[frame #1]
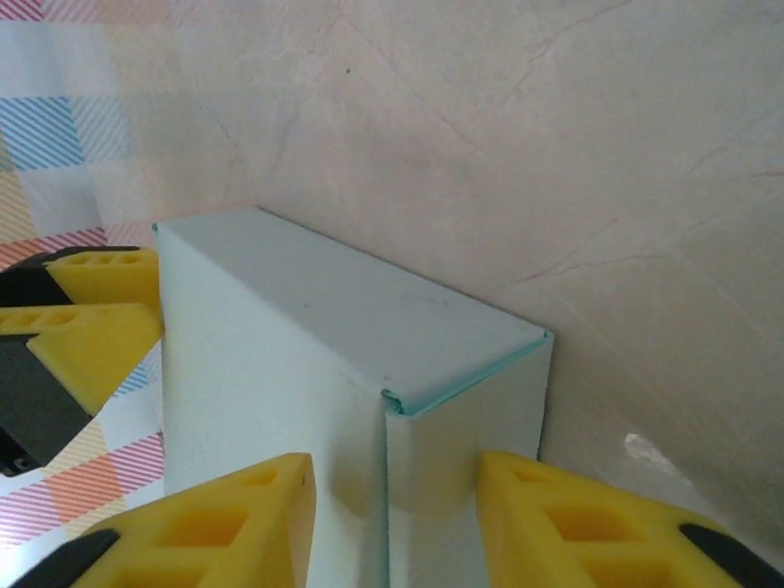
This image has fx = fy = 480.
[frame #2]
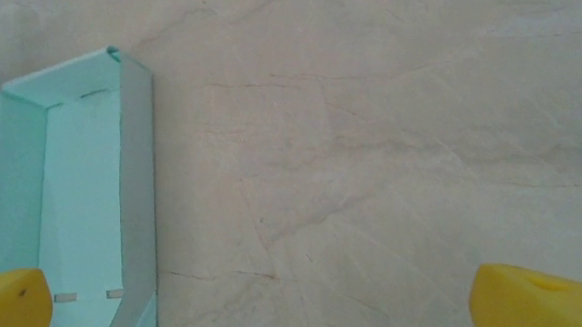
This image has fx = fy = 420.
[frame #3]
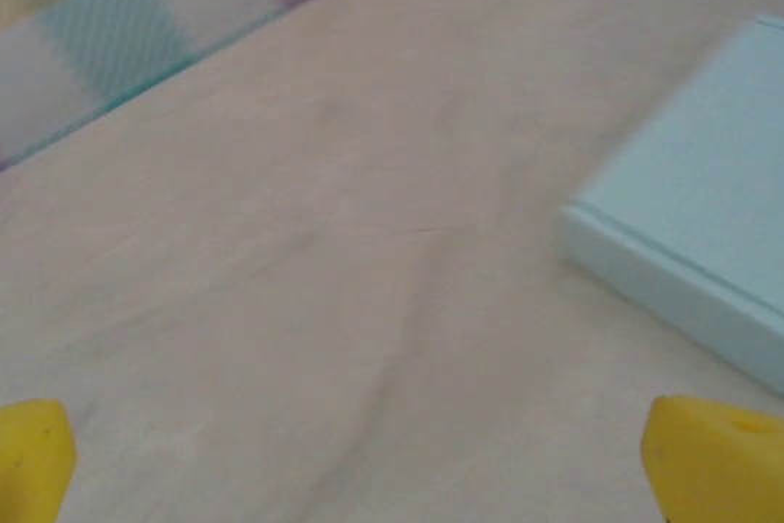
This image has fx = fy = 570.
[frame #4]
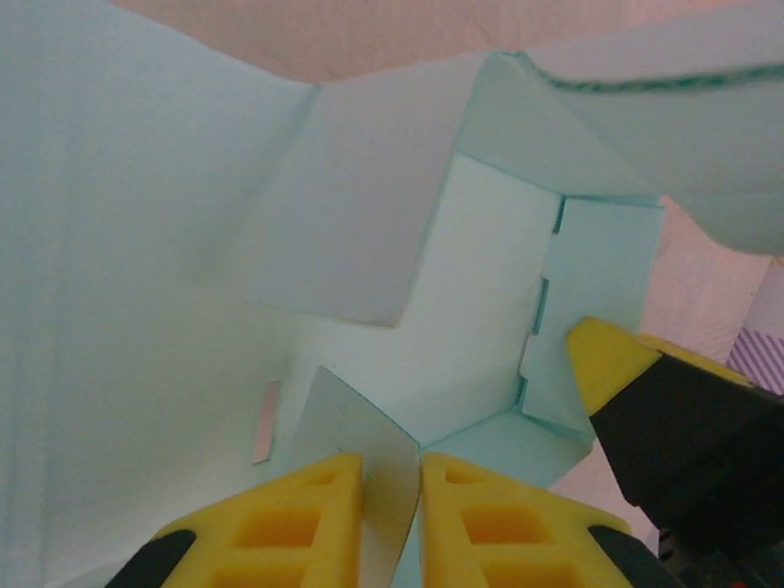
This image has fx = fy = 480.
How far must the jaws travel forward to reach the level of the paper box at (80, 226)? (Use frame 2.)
162 millimeters
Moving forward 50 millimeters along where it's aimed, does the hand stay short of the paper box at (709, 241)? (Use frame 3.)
Yes
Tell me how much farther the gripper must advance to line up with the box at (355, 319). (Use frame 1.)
25 millimeters
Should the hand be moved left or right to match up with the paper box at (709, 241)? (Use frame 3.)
Right
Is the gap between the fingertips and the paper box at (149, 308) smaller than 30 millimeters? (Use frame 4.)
No
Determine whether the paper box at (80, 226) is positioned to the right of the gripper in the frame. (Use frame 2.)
No
